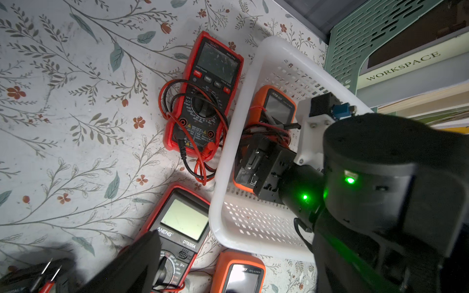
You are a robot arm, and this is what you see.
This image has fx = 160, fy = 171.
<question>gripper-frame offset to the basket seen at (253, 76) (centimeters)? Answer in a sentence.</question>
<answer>You'd move 2.4 centimetres right, 6.8 centimetres up and 15.9 centimetres forward.</answer>
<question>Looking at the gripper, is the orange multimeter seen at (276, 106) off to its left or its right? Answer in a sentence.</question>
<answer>It's right for the orange multimeter seen at (276, 106).</answer>
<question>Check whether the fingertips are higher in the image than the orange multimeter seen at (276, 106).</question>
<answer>No.</answer>
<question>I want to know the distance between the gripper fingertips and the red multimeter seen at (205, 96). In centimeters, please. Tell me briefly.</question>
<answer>About 17.8 centimetres straight-line.</answer>
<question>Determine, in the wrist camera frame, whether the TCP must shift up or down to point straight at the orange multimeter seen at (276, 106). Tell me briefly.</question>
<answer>Up, in the camera frame.</answer>
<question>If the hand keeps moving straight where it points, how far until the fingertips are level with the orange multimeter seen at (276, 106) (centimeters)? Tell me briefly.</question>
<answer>Roughly 22.5 centimetres ahead of the tips.</answer>
